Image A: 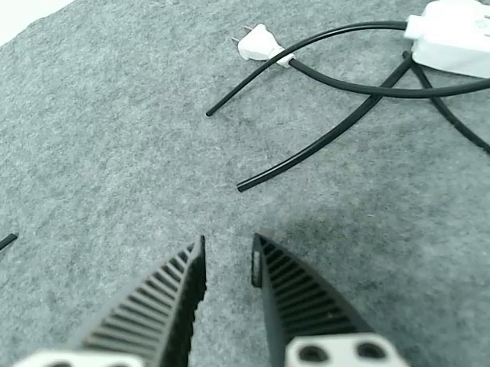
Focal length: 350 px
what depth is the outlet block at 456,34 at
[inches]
6.6 inches

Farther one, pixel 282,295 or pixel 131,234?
pixel 131,234

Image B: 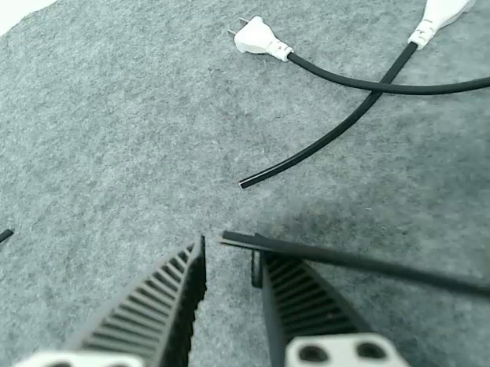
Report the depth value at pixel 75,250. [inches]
7.6 inches

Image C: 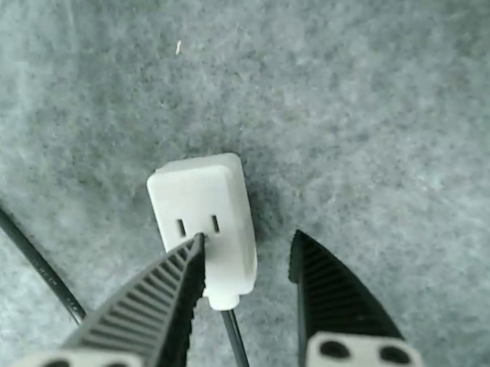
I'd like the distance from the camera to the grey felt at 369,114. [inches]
4.9 inches

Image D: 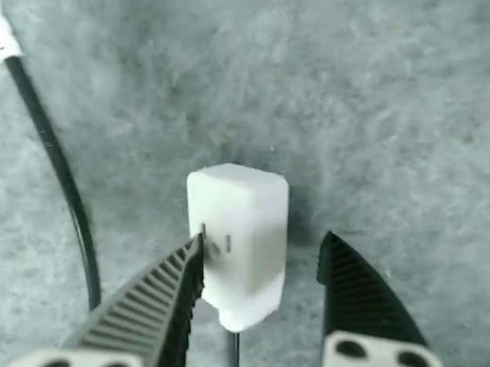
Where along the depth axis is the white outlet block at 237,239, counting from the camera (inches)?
4.2 inches

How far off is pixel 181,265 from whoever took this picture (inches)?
4.2 inches

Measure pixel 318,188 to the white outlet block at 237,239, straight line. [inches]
1.4 inches

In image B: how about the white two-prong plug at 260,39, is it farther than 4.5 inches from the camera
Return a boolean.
true

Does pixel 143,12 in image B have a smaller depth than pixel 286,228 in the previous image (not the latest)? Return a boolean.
false

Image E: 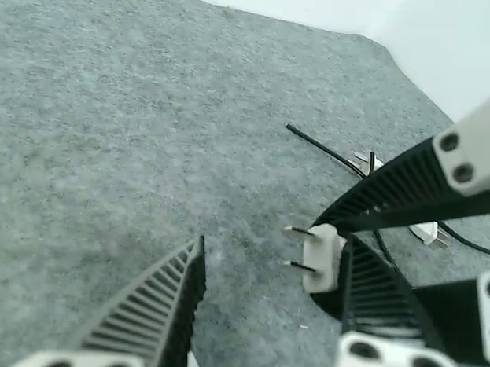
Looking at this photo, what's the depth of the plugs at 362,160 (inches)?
14.6 inches

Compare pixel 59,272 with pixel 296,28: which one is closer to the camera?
pixel 59,272

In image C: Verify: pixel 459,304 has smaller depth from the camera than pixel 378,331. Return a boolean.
false

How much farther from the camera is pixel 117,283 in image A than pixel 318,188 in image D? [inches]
2.2 inches

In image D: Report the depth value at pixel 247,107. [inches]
4.8 inches

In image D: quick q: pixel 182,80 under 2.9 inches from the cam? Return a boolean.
false

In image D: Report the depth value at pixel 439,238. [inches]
4.8 inches

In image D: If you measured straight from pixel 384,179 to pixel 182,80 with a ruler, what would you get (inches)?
3.0 inches

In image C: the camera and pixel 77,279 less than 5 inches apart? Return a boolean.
false

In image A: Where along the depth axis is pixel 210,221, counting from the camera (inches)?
7.0 inches

